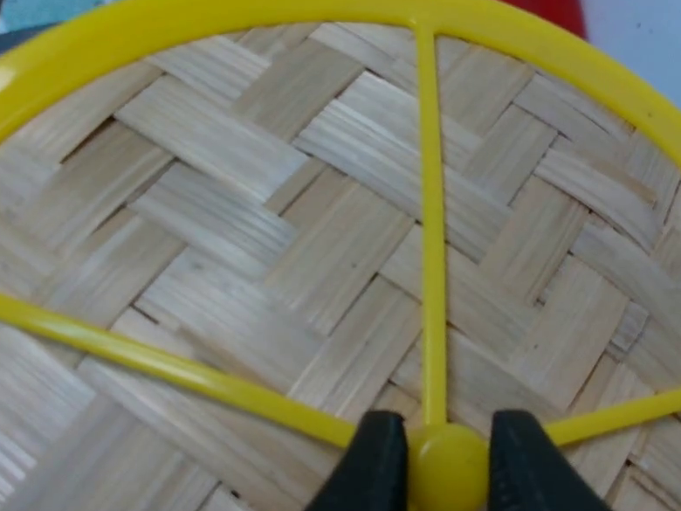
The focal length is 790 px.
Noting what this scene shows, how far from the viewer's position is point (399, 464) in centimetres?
9.9

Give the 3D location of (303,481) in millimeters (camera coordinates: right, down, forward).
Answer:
(-5, 32, 113)

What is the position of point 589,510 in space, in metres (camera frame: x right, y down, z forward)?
(0.027, 0.028, 0.084)

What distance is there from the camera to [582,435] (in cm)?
12.3

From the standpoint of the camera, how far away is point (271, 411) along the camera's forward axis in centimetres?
11.3

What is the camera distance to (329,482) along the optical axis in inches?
3.70

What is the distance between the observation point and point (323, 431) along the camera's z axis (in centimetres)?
11.4

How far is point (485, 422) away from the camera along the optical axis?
120 millimetres

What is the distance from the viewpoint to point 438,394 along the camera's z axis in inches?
4.67

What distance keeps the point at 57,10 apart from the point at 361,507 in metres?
0.296

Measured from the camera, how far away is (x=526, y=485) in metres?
0.090

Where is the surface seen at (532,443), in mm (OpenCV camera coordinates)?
(25, 24, 100)

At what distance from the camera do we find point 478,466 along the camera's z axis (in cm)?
10.9
